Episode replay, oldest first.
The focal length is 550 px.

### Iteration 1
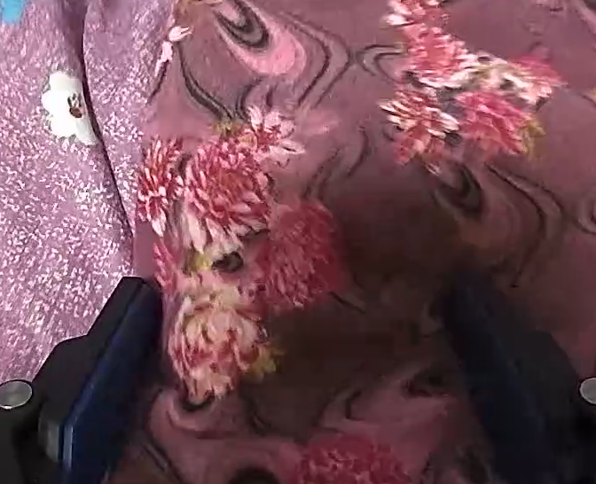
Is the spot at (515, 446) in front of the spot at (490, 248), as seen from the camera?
Yes.
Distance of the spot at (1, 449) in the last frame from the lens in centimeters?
6.6 centimeters.
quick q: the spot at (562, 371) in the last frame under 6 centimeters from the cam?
No.

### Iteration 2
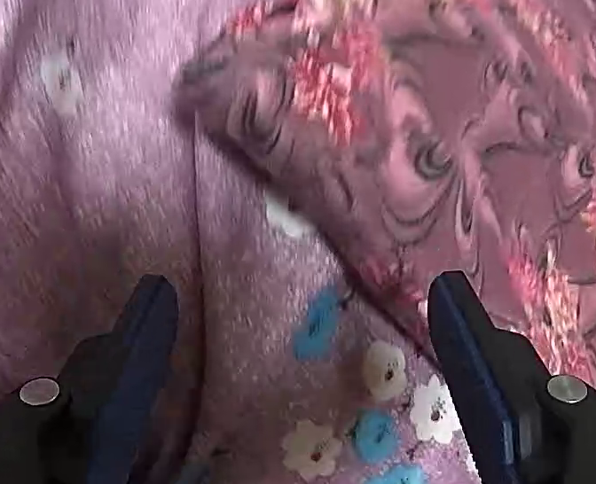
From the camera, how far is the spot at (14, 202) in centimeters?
12.1 centimeters.
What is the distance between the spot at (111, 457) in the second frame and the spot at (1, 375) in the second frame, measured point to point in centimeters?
6.2 centimeters.
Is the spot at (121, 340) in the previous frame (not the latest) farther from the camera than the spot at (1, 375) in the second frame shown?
No.
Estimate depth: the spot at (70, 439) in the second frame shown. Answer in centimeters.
7.3 centimeters.
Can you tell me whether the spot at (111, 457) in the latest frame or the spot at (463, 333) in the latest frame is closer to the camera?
The spot at (111, 457) in the latest frame.
